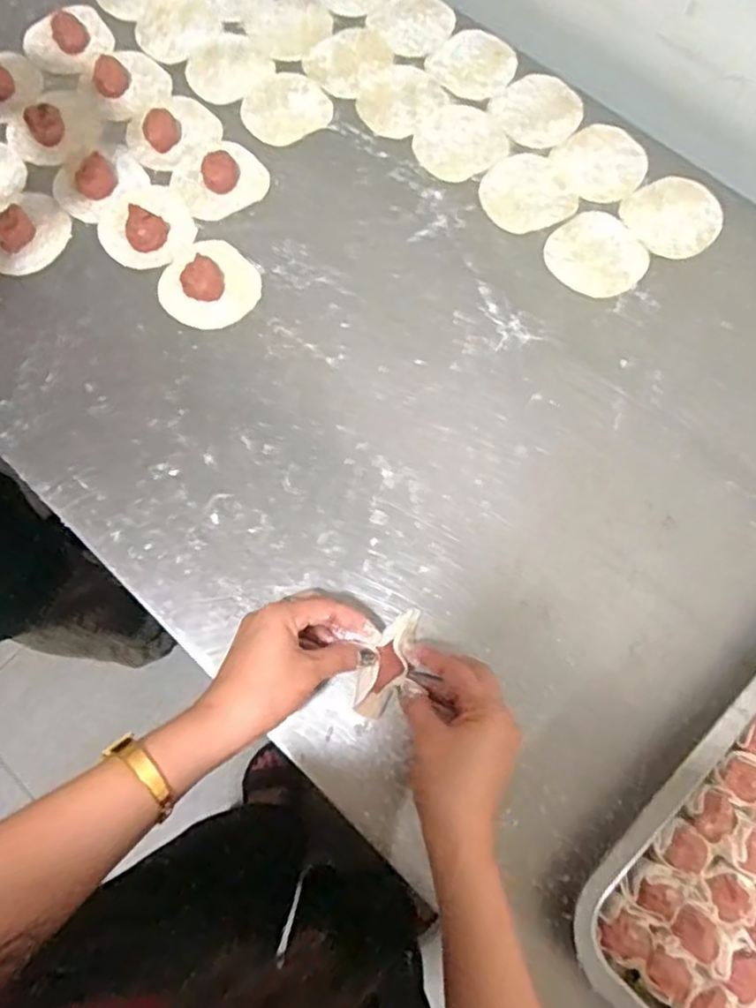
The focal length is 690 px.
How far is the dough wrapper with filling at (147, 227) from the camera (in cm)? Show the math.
Endpoints: (112, 259), (179, 198)
Actual size ≈ 7.9 cm
Size in pixels = √((179 − 112)² + (259 − 198)²) = 91 px
Distance from the camera = focal length × actual size / size in pixels = 690 × 7.9 / 91 = 59.9 cm
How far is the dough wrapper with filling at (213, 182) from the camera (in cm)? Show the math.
Endpoints: (181, 199), (260, 162)
Actual size ≈ 7.9 cm
Size in pixels = √((260 − 181)² + (199 − 162)²) = 87 px
Distance from the camera = focal length × actual size / size in pixels = 690 × 7.9 / 87 = 62.7 cm
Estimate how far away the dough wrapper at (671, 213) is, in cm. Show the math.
Endpoints: (646, 184), (704, 251)
Actual size ≈ 7.8 cm
Size in pixels = √((704 − 646)² + (251 − 184)²) = 89 px
Distance from the camera = focal length × actual size / size in pixels = 690 × 7.8 / 89 = 60.5 cm
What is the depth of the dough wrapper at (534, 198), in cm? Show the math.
Endpoints: (498, 161), (549, 228)
Actual size ≈ 7.5 cm
Size in pixels = √((549 − 498)² + (228 − 161)²) = 84 px
Distance from the camera = focal length × actual size / size in pixels = 690 × 7.5 / 84 = 61.6 cm
